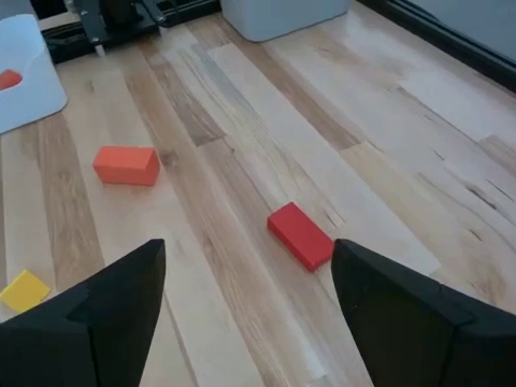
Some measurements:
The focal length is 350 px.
If you scatter-plot the objects' pixel coordinates on matplotlib's default y-up axes without inverting them, which of the orange block at (126, 165) or the red block at (291, 225) is plotted lower?
the orange block
From the camera, which is not to the left of the other, the red block at (291, 225) or the orange block at (126, 165)?
the red block
If paint floods the photo upward from the bottom, does the red block at (291, 225) stay clear of it longer than the orange block at (126, 165)?
no
For a person standing opposite the camera and facing it, which side of the red block at (291, 225) is the orange block at (126, 165) on from their point of view, right or left?
right
